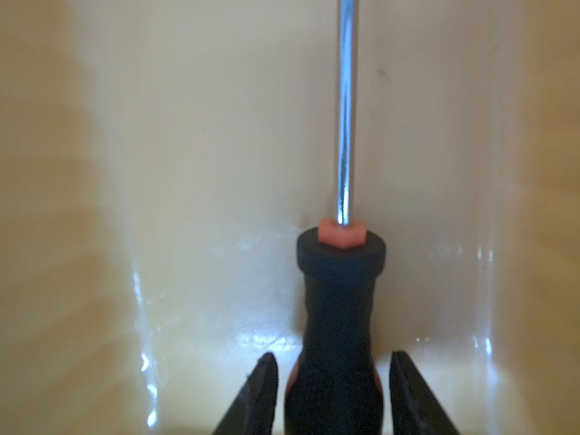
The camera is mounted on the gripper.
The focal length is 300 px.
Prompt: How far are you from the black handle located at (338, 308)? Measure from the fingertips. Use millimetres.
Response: About 22 millimetres straight-line.

